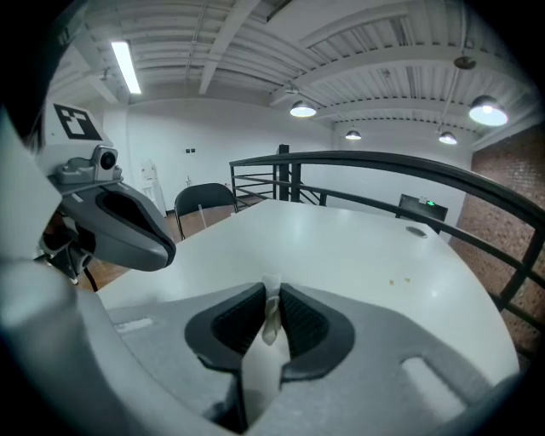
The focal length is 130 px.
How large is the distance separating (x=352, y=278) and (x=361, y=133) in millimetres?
5950

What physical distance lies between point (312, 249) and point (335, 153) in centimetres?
60.4

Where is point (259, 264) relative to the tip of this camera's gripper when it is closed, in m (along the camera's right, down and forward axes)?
(-0.012, 0.007, 0.075)

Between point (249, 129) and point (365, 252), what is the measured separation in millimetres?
3839

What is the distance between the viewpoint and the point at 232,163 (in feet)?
6.236

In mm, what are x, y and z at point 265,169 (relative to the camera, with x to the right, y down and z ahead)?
(-205, -1570, 3563)

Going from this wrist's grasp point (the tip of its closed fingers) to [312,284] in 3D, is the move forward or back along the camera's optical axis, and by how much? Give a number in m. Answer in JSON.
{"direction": "forward", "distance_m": 0.039}

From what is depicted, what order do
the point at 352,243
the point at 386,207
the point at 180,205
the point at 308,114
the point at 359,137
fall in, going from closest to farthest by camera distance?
the point at 352,243 → the point at 386,207 → the point at 180,205 → the point at 308,114 → the point at 359,137

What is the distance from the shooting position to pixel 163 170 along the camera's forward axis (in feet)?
7.443

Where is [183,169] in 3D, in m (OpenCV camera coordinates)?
(-2.056, -1.240, 2.525)

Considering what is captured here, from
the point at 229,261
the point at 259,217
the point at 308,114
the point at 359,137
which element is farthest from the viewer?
the point at 359,137

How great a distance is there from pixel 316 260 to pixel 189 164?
3413 millimetres

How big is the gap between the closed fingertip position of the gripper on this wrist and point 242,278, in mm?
62

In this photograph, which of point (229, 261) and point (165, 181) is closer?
point (229, 261)

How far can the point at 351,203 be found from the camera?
4.620 metres

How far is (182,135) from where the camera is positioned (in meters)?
2.224

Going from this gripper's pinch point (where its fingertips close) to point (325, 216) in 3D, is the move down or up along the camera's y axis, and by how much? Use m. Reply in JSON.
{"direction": "up", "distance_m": 0.071}

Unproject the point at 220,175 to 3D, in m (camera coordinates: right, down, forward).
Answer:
(-1.314, -1.216, 3.068)

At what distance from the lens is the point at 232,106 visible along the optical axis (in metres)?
2.487

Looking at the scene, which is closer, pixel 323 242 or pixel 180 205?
pixel 323 242

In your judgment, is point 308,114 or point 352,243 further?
point 308,114

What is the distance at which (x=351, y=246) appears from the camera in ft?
0.699

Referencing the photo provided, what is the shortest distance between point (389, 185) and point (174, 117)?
21.588 ft

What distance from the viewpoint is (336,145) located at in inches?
182.88

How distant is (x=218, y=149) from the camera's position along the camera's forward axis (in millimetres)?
2791

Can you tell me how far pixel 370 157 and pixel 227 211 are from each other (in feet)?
8.923

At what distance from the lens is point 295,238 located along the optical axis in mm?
247
